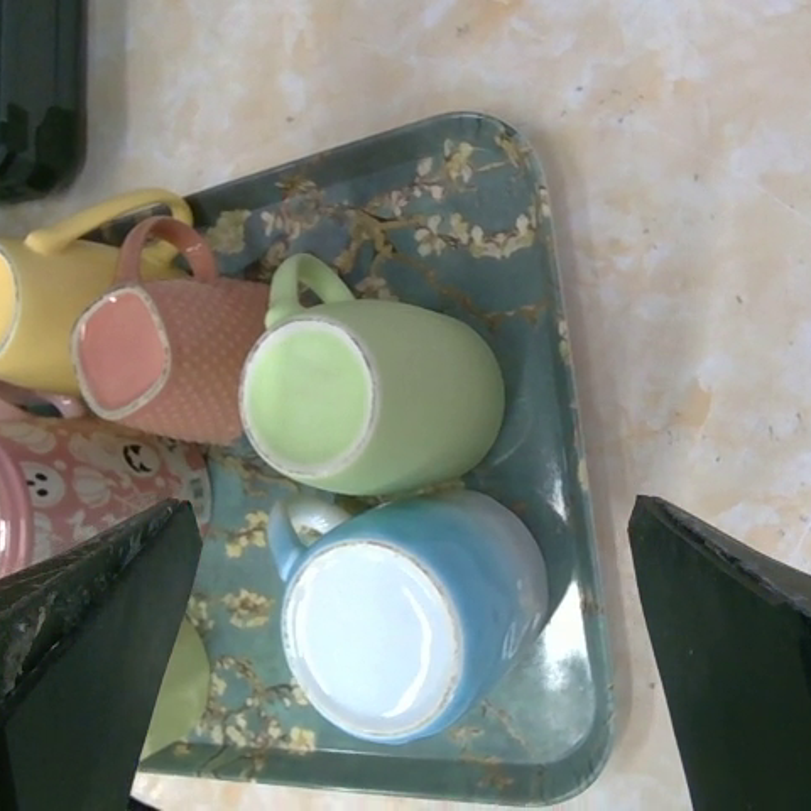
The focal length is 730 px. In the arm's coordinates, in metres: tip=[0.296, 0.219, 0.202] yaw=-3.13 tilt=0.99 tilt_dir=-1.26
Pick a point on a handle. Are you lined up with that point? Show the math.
Handle: pixel (303, 269)
Where the gripper would land if lowered straight down: (587, 480)
Gap right in the picture ≈ -0.107 m
Gap up in the picture ≈ 0.087 m
Picture right, in the arm's axes = (cos(yaw), sin(yaw)) = (cos(-3.13), sin(-3.13)) = (-1.000, -0.012)
Picture up, in the arm's axes = (-sin(yaw), cos(yaw)) = (0.012, -1.000)
Move = gap right × picture right + gap up × picture up = -0.107 × (-1.000, -0.012) + 0.087 × (0.012, -1.000) = (0.108, -0.086) m
Target = tip + move = (0.296, 0.219) + (0.108, -0.086) = (0.404, 0.133) m
Distance to move = √(0.108² + (-0.086)²) = 0.138 m
Lined up (within 0.02 m)? 0.138 ≥ 0.02, so no
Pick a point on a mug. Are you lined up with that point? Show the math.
Mug: pixel (418, 600)
Where the gripper would land if lowered straight down: (587, 480)
Gap right in the picture ≈ -0.042 m
Gap up in the picture ≈ -0.039 m
Picture right, in the arm's axes = (cos(yaw), sin(yaw)) = (cos(-3.13), sin(-3.13)) = (-1.000, -0.012)
Picture up, in the arm's axes = (-sin(yaw), cos(yaw)) = (0.012, -1.000)
Move = gap right × picture right + gap up × picture up = -0.042 × (-1.000, -0.012) + (-0.039) × (0.012, -1.000) = (0.042, 0.040) m
Target = tip + move = (0.296, 0.219) + (0.042, 0.040) = (0.338, 0.259) m
Distance to move = √(0.042² + 0.040²) = 0.058 m
Lined up (within 0.02 m)? 0.058 ≥ 0.02, so no
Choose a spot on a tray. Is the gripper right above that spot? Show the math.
Tray: pixel (418, 206)
Where the gripper would land if lowered straight down: (587, 480)
Gap right in the picture ≈ -0.082 m
Gap up in the picture ≈ 0.129 m
Picture right, in the arm's axes = (cos(yaw), sin(yaw)) = (cos(-3.13), sin(-3.13)) = (-1.000, -0.012)
Picture up, in the arm's axes = (-sin(yaw), cos(yaw)) = (0.012, -1.000)
Move = gap right × picture right + gap up × picture up = -0.082 × (-1.000, -0.012) + 0.129 × (0.012, -1.000) = (0.084, -0.128) m
Target = tip + move = (0.296, 0.219) + (0.084, -0.128) = (0.380, 0.091) m
Distance to move = √(0.084² + (-0.128)²) = 0.153 m
Lined up (within 0.02 m)? 0.153 ≥ 0.02, so no
